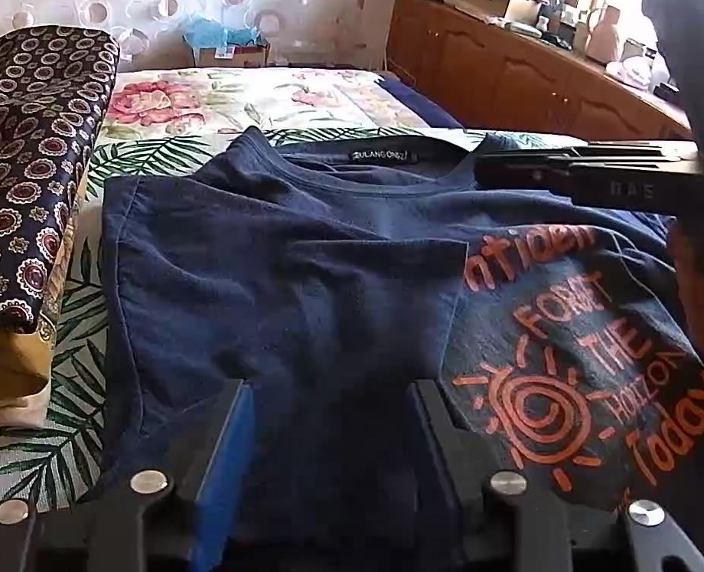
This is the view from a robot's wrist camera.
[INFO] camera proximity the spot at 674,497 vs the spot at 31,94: the spot at 674,497
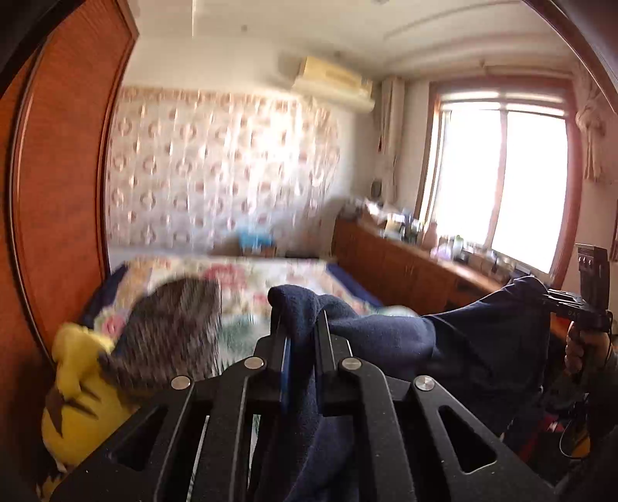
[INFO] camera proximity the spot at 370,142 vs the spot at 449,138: the spot at 449,138
